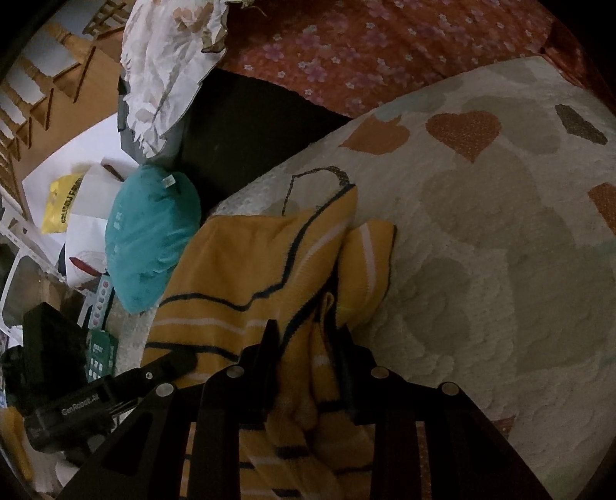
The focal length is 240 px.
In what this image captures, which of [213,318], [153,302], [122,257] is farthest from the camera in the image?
[153,302]

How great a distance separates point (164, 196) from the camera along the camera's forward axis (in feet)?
1.352

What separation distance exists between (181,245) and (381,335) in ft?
1.468

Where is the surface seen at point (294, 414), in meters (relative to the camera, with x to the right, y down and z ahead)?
(-0.004, 0.068, 0.090)

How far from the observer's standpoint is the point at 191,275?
0.172m

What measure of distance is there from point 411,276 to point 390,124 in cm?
22.0

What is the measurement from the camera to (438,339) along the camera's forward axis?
0.138m

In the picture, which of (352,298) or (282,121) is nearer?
(352,298)

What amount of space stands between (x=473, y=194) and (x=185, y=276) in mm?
253

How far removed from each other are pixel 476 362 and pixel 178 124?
1.839 ft

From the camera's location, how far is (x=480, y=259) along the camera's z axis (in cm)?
13.9

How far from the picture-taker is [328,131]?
364 mm

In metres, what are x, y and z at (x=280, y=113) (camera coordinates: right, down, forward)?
(-0.042, -0.255, 0.344)

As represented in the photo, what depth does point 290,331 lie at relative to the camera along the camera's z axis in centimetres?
10.7

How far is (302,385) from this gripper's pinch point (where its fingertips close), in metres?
0.038

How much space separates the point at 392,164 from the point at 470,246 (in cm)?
12.9

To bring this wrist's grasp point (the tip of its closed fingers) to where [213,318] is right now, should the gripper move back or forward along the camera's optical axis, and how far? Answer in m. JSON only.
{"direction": "forward", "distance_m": 0.027}

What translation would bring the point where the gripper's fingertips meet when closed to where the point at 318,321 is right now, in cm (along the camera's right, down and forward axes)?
(0.6, -0.7, -1.4)

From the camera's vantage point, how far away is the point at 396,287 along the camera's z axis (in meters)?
0.176

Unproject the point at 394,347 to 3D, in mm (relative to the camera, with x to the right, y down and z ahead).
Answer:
(66, 63, 156)

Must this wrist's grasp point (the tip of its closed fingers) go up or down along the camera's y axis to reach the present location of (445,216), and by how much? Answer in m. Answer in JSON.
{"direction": "up", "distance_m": 0.075}

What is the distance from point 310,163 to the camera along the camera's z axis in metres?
0.340

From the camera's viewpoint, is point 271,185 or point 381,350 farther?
point 271,185

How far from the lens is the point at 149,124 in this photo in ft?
0.883

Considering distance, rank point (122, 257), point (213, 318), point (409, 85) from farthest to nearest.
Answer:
point (122, 257)
point (409, 85)
point (213, 318)

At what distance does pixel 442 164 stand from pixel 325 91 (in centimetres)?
23.4

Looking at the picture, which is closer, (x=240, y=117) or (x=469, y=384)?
(x=469, y=384)
